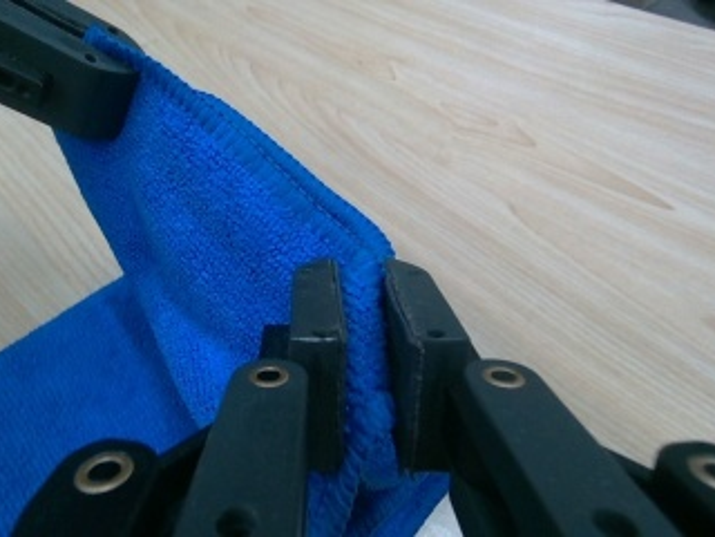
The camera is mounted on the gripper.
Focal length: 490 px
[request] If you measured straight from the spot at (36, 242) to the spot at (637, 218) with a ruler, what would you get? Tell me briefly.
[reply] Roughly 29.1 centimeters in a straight line.
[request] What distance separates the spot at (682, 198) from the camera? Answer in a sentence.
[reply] That's 25.0 centimeters.
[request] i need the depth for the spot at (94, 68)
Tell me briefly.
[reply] Close to 9.9 centimeters.
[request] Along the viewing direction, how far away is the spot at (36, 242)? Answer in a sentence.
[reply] The depth is 22.6 centimeters.
